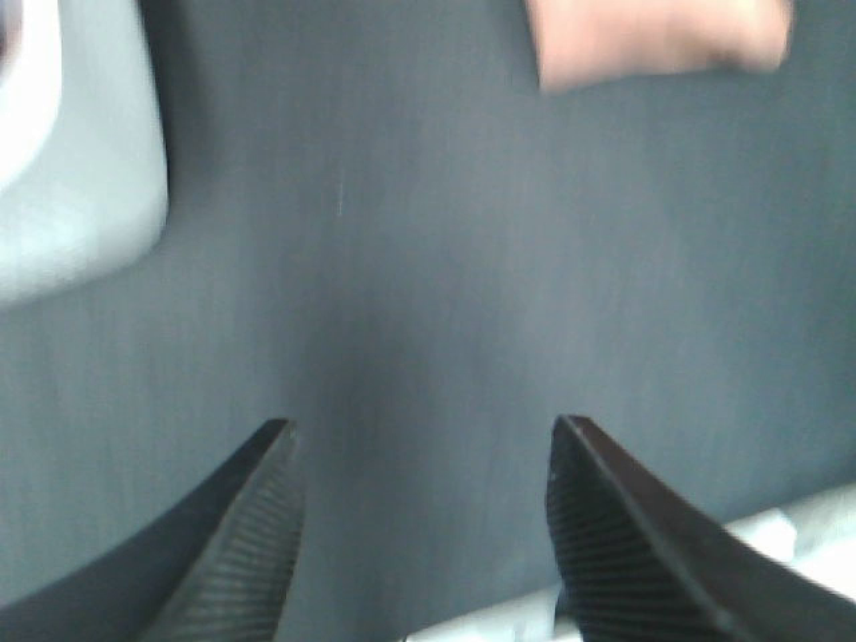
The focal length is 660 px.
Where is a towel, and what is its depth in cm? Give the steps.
Position in the image: (660, 38)
Edge pixels: (534, 46), (788, 46)
Apparent size = 788 - 534 = 254 px
True size ≈ 18.2 cm
Distance = focal length × true size / apparent size = 660 × 18.2 / 254 = 47.3 cm
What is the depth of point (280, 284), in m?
0.40
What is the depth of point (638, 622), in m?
0.08
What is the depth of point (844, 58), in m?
0.47
